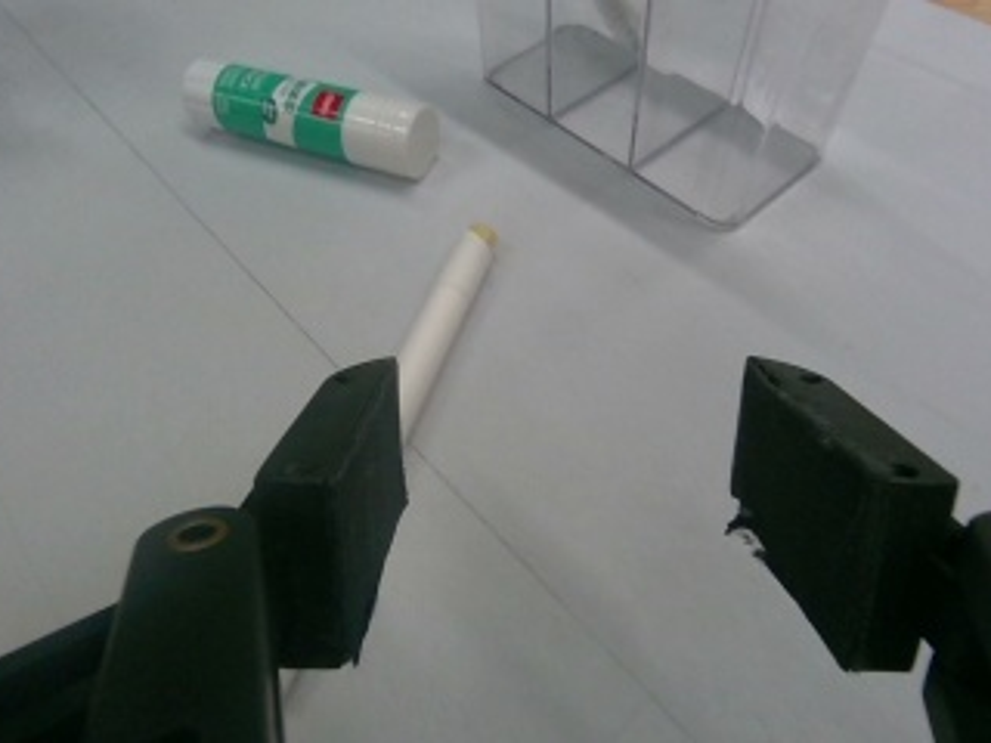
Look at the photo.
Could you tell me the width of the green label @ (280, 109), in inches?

0.8 inches

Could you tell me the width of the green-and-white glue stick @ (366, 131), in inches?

1.0 inches

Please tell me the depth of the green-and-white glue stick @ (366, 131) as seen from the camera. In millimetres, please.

228 millimetres

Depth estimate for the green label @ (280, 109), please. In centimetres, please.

23.6 centimetres

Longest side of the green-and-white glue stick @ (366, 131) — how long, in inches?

3.9 inches

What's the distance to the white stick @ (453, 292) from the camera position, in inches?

7.8 inches

